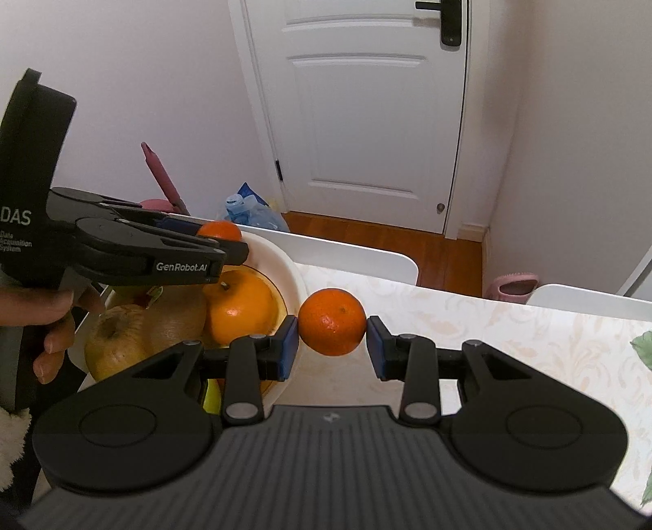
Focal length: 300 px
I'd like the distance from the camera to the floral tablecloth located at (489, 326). approx. 22.2 cm
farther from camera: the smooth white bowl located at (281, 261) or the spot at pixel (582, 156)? the spot at pixel (582, 156)
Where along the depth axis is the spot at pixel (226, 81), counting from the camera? approx. 94.7 cm
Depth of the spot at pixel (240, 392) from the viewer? approx. 6.5 cm
